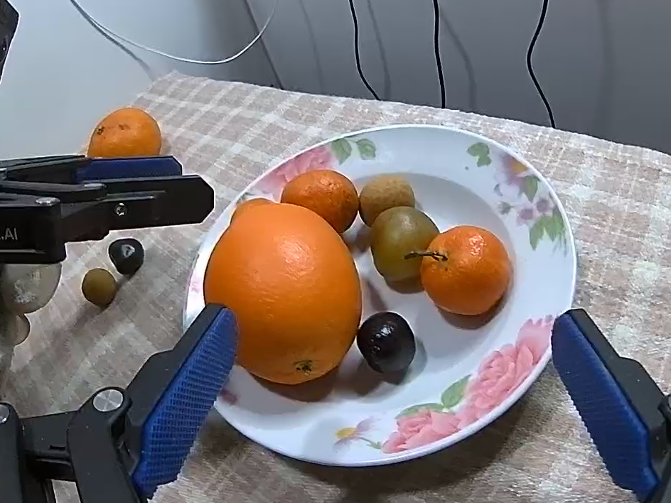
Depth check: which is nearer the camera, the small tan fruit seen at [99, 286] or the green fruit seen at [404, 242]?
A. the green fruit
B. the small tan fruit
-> A
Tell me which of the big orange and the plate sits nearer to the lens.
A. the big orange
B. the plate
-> A
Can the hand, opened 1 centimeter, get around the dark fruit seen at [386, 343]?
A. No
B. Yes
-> A
